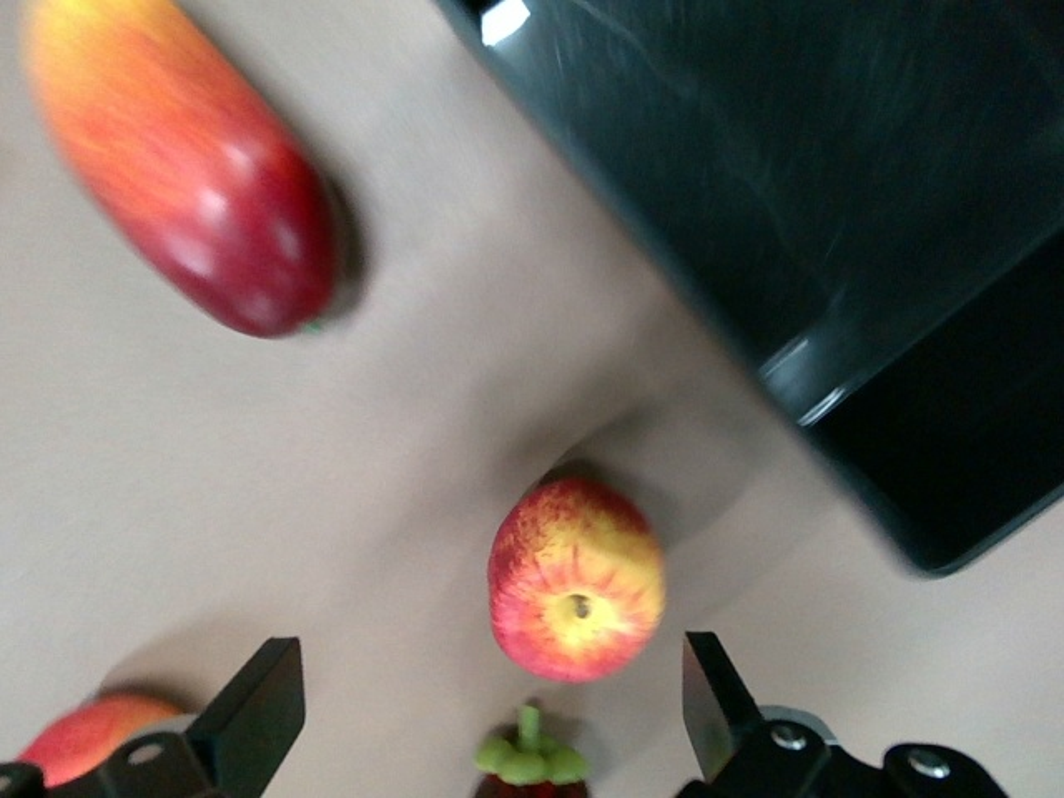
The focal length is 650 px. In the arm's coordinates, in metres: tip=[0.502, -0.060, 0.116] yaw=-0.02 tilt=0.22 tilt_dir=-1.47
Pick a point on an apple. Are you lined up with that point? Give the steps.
Apple: at (574, 564)
Spot straight below the gripper: (504, 464)
Error right in the picture ~ 0.025 m
Error up in the picture ~ -0.014 m
Picture right, in the arm's axes = (cos(yaw), sin(yaw)) = (cos(-0.02), sin(-0.02)) = (1.000, -0.020)
Picture up, in the arm's axes = (-sin(yaw), cos(yaw)) = (0.020, 1.000)
Move = error right * picture right + error up * picture up = 0.025 * (1.000, -0.020) + (-0.014) * (0.020, 1.000) = (0.025, -0.015) m
Goal = tip + move = (0.502, -0.060) + (0.025, -0.015) = (0.527, -0.075) m
Length of the move = sqrt(0.025**2 + (-0.015)**2) = 0.029 m
Lined up (within 0.02 m)? 0.029 >= 0.02, so no
